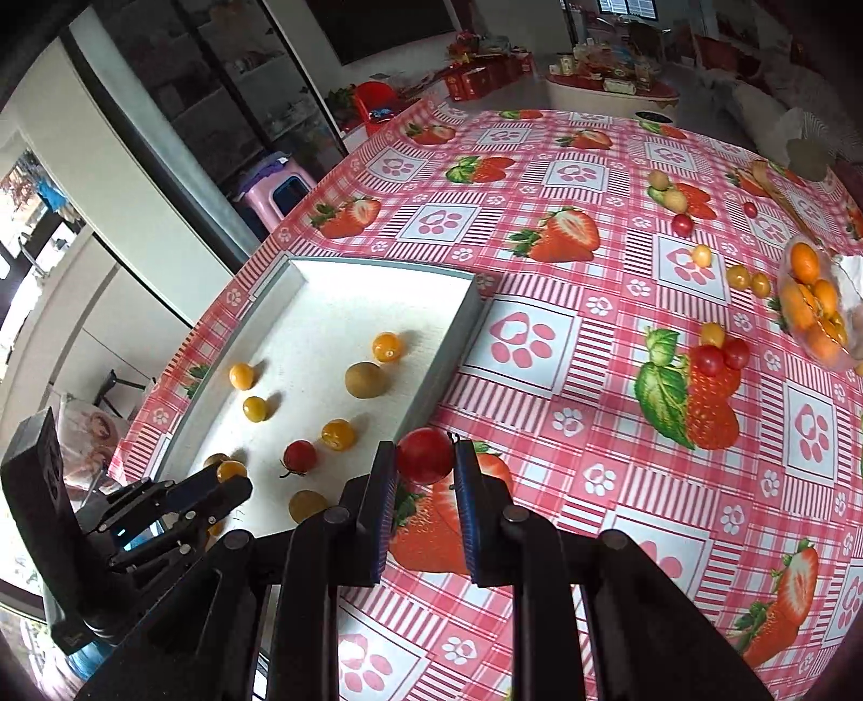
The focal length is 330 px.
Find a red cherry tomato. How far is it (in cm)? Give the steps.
Location: (425, 454)
Edges: (421, 427), (429, 484)
Size in the image = √((429 - 421)² + (484 - 427)²) = 58 px
Actual size ≈ 2.1 cm
Distance = focal length × actual size / size in the image = 330 × 2.1 / 58 = 11.9 cm
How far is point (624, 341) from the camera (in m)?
0.20
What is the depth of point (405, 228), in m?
0.34
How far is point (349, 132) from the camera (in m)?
1.65
